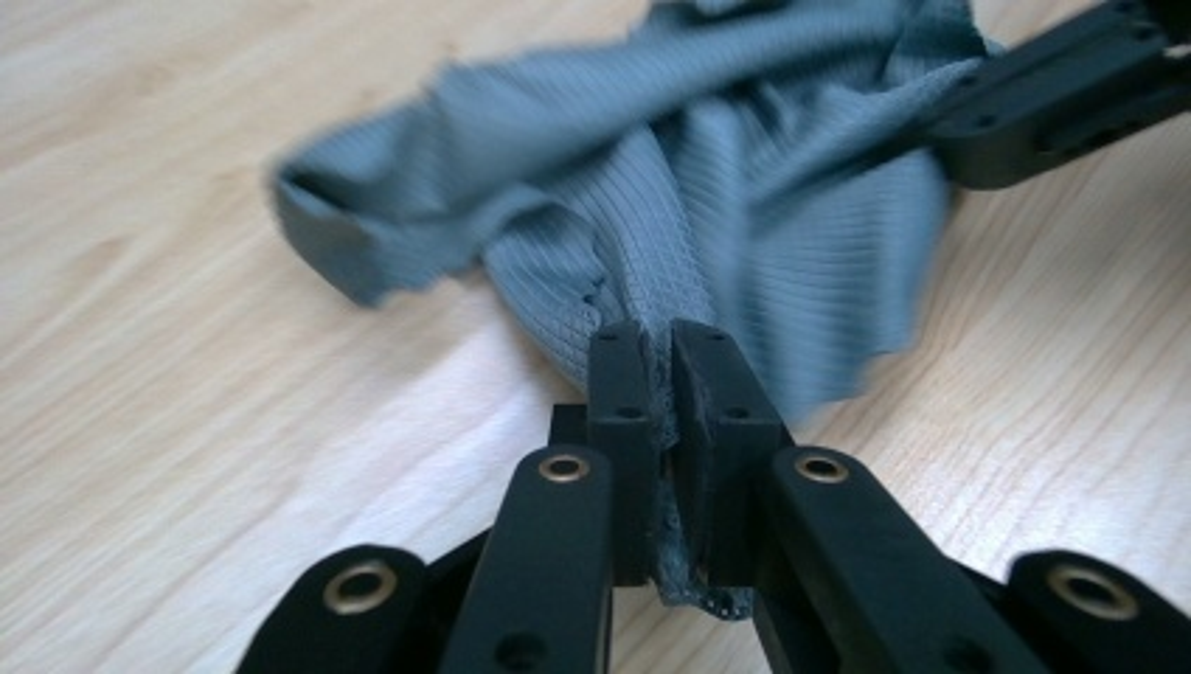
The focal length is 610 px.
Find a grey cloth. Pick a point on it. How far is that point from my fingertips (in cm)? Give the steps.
Where the fingertips would meet: pixel (647, 378), depth ≈ 11.4 cm
Grey cloth: pixel (675, 175), depth ≈ 15.9 cm
Ahead = object depth − fingertip depth = 15.9 − 11.4 = 4.5 cm
Right of the fingertips ≈ 1.1 cm
Down from the fingertips ≈ -5.0 cm
Straight-line distance = √(ahead² + right² + down²) = √(4.5² + 1.1² + (-5.0)²) = 6.8 cm
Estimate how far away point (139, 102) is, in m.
0.197
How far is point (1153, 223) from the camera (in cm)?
16.6
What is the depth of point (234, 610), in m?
0.122
